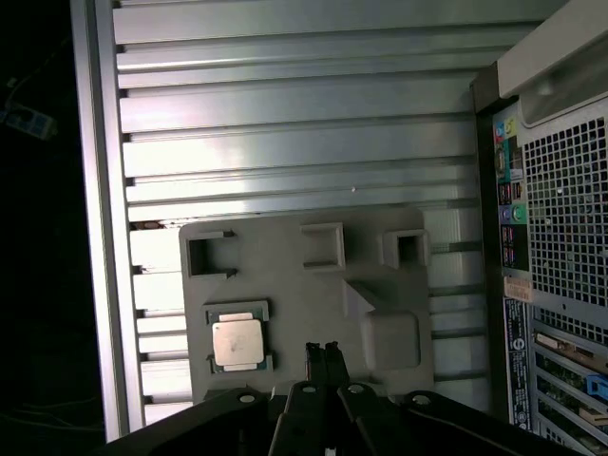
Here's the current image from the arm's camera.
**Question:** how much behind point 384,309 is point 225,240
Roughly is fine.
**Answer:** about 12 cm

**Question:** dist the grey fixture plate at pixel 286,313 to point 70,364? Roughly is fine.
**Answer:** about 115 cm

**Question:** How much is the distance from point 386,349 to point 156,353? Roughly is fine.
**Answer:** about 23 cm

